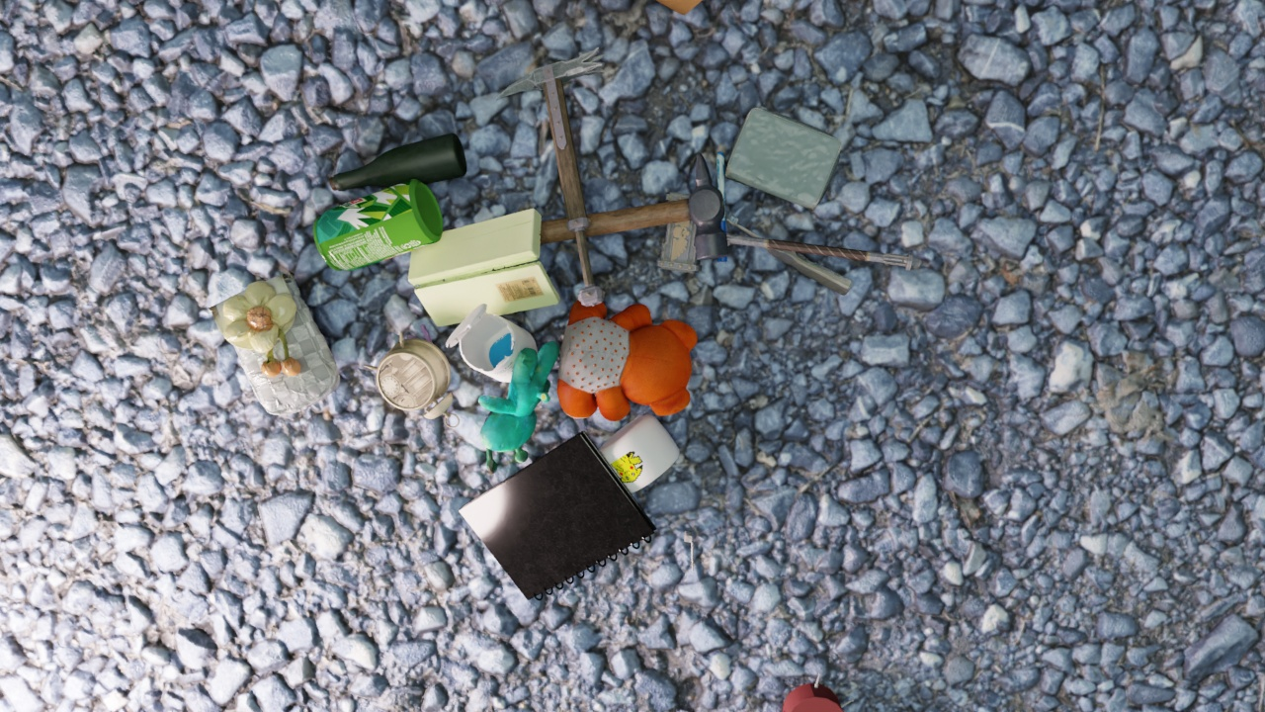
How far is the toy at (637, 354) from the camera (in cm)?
117.5
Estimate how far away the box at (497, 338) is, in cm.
114.4
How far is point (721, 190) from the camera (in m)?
1.18
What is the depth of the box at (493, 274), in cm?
115.4
